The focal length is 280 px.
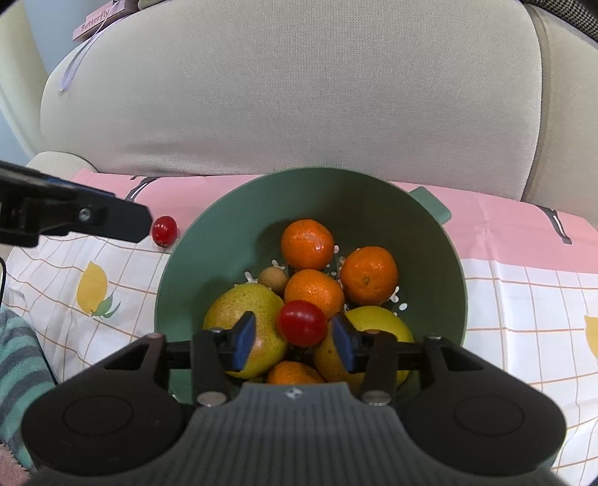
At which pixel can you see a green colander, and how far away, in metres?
(422, 224), 0.179 metres

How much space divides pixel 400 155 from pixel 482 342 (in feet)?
0.736

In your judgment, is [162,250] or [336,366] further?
[162,250]

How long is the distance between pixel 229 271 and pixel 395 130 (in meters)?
0.236

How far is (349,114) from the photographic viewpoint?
29.0 cm

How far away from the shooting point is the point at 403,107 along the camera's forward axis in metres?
0.270

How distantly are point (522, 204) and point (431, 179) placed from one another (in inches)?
5.23

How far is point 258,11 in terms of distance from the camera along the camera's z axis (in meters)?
0.241

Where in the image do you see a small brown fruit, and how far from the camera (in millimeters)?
(274, 279), 231 millimeters

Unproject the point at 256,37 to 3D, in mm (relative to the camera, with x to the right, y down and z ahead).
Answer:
(-49, -253, 259)

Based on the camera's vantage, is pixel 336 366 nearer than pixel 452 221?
Yes

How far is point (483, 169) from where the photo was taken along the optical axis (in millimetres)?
282

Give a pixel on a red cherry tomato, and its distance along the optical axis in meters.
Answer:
(301, 322), 0.168 meters

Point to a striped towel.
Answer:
(19,359)

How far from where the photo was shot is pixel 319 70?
0.268m

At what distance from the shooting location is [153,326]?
0.784 feet

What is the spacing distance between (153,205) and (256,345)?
265 mm

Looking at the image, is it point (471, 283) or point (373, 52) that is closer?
point (471, 283)

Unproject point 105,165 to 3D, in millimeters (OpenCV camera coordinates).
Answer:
(-366, -163, 423)

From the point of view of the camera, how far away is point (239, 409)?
5.3cm

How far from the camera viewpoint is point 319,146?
0.321 meters
